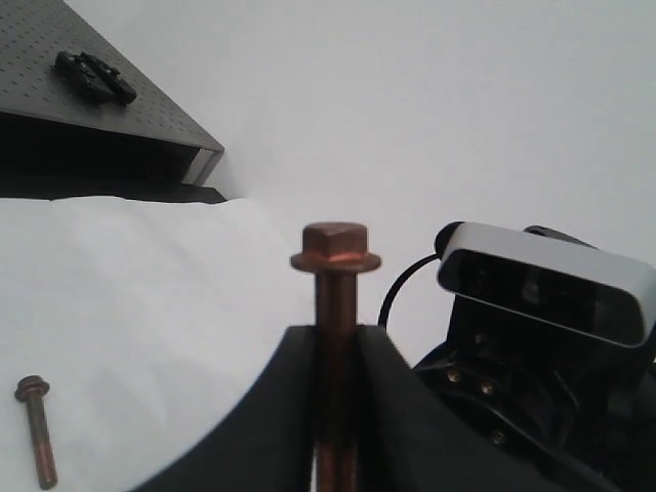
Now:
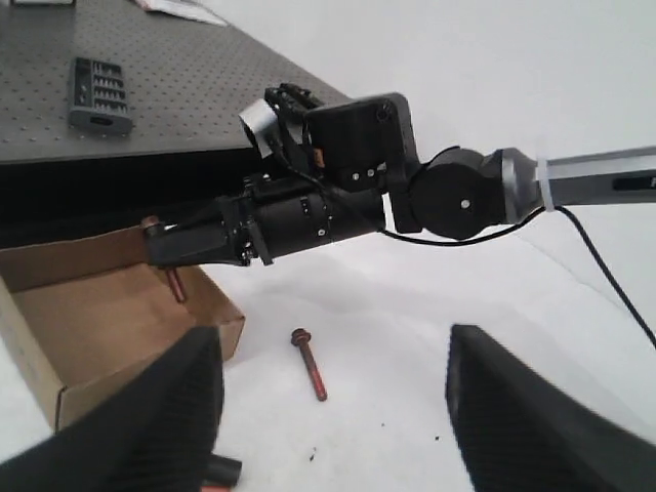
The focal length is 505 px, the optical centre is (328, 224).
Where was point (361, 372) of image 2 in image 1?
[117, 442]
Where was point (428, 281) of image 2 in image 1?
[227, 320]
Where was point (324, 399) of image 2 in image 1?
[51, 485]
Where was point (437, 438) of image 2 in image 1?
out of view
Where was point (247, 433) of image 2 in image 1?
out of view
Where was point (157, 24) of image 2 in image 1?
out of view
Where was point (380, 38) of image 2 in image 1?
[215, 40]
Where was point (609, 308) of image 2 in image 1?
hidden
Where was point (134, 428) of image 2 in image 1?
on the gripper
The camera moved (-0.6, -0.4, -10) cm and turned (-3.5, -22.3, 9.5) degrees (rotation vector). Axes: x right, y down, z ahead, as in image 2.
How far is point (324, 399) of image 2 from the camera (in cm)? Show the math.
Same point in image 1: (51, 485)
Lens distortion: small
With the camera's turn undone = (51, 485) rotated by (3.5, 22.3, -9.5) degrees = (311, 444)
Parallax in y = 444 - 399 = 45 px
Pixels from centre = 444 - 224 = 220 px
Depth = (focal length · move down - pixels from centre · move ahead) / parallax = (505 · (-0.4) - 220 · (-10)) / 45 = (-202 - (-2200)) / 45 = 1998 / 45 = 44.4 cm
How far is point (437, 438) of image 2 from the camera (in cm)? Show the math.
Same point in image 1: out of view, so can't triangulate
Depth by eye ≈ 45.1 cm
